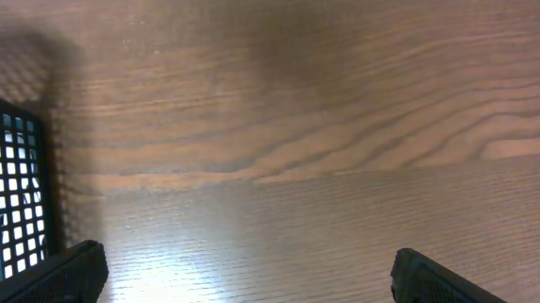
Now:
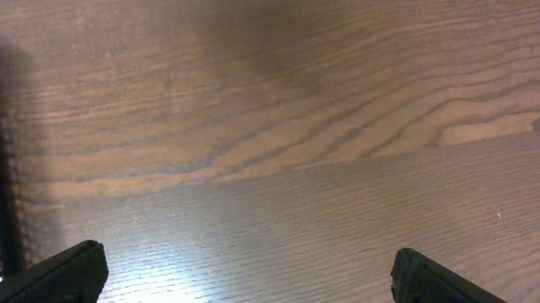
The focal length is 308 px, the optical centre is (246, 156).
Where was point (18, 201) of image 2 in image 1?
[62, 191]
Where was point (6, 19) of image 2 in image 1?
[61, 13]
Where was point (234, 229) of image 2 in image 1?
[272, 231]
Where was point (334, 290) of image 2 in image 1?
[369, 298]
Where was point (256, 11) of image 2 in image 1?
[304, 16]
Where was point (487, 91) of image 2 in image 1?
[534, 106]
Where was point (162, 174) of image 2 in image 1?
[204, 172]
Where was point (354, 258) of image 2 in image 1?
[390, 267]
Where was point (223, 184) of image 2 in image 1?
[263, 185]
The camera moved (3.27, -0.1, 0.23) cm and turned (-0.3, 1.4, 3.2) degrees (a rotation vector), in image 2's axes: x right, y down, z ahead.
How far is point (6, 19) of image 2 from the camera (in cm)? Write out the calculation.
Match in image 1: (61, 13)
Lens distortion: small
Without the rotation = (61, 13) rotated by (0.3, -1.4, -3.2) degrees = (42, 20)
Parallax in x = 42 − 6 = 36 px
Pixels from centre = 42 − 246 = -204 px
Depth = (focal length × move right − pixels from centre × move ahead) ÷ parallax = (308 × 3.27 − (-204) × 0.23) ÷ 36 = (1007.16 − (-46.92)) ÷ 36 = 1054.08 ÷ 36 = 29.3 cm
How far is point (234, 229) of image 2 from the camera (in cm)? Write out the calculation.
Match in image 1: (272, 231)
Lens distortion: small
Without the rotation = (272, 231) rotated by (0.3, -1.4, -3.2) degrees = (268, 228)
Parallax in x = 268 − 234 = 34 px
Pixels from centre = 268 − 246 = 22 px
Depth = (focal length × move right − pixels from centre × move ahead) ÷ parallax = (308 × 3.27 − 22 × 0.23) ÷ 34 = (1007.16 − 5.06) ÷ 34 = 1002.1 ÷ 34 = 29.5 cm
